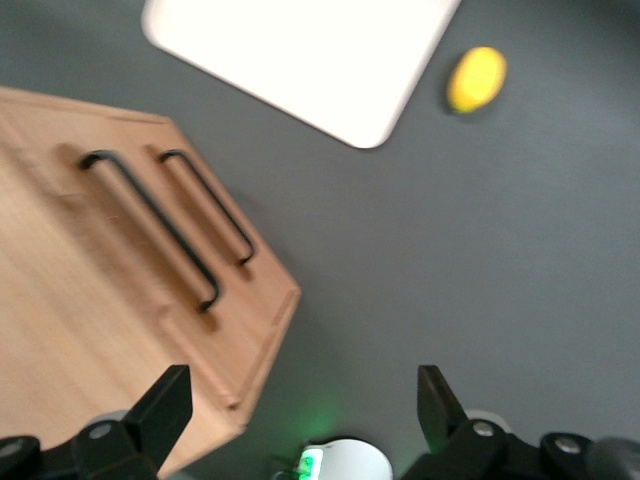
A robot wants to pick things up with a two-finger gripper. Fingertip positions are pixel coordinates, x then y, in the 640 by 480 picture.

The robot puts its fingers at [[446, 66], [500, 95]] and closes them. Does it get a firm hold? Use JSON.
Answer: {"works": true}

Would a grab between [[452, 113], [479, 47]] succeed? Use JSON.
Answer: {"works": true}

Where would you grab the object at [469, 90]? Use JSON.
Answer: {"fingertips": [[448, 72], [496, 94]]}

